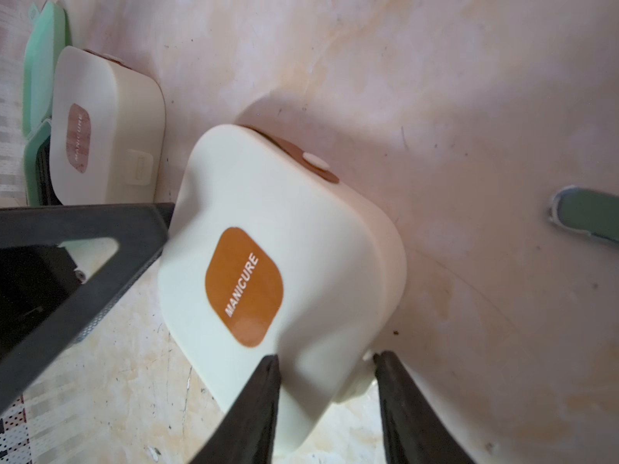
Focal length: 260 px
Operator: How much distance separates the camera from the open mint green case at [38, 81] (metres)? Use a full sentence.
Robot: Along the camera's viewing axis, the open mint green case at [38, 81] is 0.298 m out.
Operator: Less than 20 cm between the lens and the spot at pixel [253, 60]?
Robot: Yes
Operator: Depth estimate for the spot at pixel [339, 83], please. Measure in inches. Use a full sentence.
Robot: The distance from the camera to the spot at pixel [339, 83] is 4.4 in.
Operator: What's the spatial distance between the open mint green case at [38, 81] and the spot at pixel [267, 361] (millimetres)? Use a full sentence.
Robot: Measured point to point, the open mint green case at [38, 81] and the spot at pixel [267, 361] are 397 mm apart.
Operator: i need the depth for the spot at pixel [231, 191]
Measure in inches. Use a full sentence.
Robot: From the lens, the spot at pixel [231, 191] is about 4.4 in away.
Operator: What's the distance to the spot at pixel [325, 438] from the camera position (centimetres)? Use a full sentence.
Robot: In this image, the depth of the spot at pixel [325, 438] is roughly 12.5 cm.
